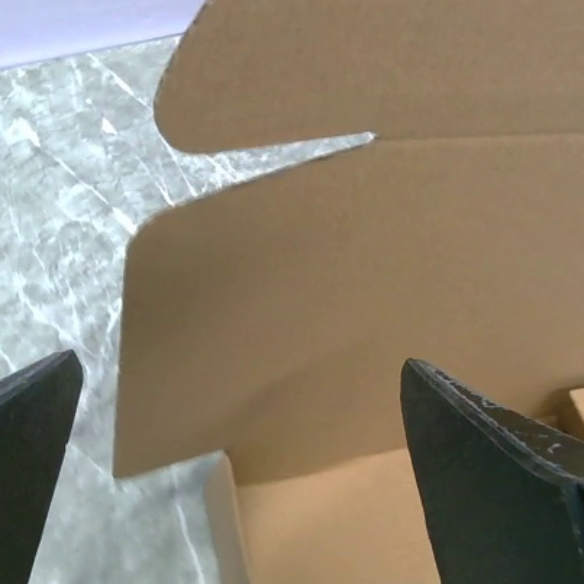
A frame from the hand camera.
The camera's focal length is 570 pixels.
From the fingertips, the distance to the cardboard seen at <520, 238> comes to 4.4in.
